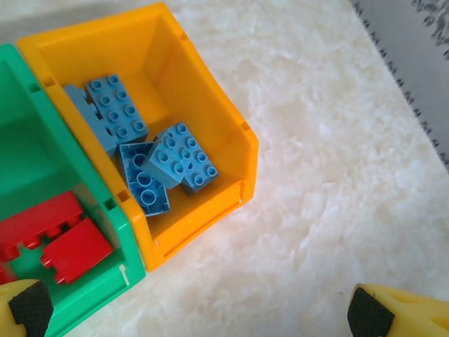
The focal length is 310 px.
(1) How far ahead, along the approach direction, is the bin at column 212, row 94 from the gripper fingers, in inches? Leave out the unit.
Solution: 7.2
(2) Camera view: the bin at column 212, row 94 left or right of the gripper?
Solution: right
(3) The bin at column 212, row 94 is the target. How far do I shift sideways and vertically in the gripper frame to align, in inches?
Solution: right 0.4, up 1.2
